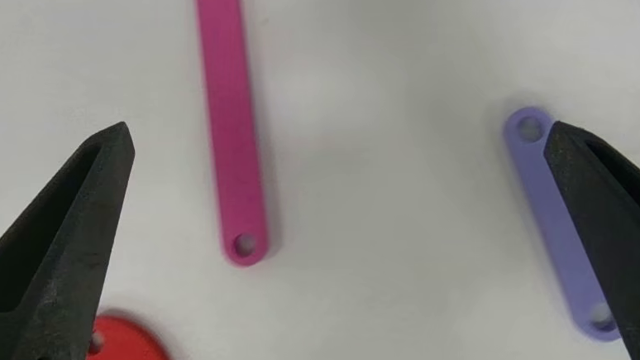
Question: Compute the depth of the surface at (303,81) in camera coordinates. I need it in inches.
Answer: The camera is 8.8 inches from the surface at (303,81).

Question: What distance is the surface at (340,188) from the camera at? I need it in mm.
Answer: Somewhere near 219 millimeters.

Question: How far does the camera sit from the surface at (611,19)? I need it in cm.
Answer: Estimated at 20.8 centimeters.

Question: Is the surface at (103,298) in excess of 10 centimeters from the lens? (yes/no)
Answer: yes

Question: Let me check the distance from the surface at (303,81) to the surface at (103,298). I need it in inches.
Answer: 5.0 inches

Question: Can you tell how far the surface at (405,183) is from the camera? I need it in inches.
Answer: It's 8.5 inches away.

